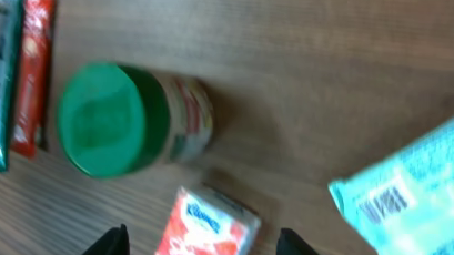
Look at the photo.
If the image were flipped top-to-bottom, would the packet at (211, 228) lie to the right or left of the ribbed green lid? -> right
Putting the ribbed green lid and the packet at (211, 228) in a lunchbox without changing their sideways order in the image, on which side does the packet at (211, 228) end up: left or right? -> right
